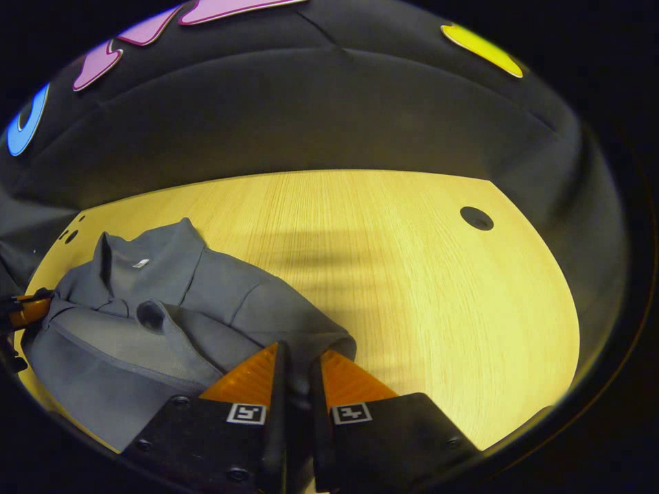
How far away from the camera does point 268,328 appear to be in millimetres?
159

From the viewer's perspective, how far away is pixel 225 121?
0.818 feet

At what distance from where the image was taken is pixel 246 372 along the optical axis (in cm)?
9.1

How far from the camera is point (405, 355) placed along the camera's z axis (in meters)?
0.151

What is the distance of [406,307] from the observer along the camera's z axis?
18.1cm

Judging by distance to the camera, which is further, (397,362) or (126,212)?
(126,212)

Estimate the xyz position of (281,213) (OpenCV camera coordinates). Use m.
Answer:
(-0.062, -0.050, 0.279)

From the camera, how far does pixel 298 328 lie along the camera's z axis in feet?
0.520

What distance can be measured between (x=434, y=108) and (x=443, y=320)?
0.332 meters

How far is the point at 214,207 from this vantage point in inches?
11.69

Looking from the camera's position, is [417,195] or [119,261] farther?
[417,195]

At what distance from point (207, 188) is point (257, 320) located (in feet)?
1.002

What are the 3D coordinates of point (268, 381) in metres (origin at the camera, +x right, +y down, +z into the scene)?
(-0.027, 0.075, 0.086)

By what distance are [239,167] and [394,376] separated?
0.401m

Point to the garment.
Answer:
[175,302]

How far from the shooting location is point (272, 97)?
0.752 feet

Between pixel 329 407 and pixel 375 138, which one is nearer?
pixel 329 407

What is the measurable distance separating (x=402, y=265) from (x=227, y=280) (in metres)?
0.175
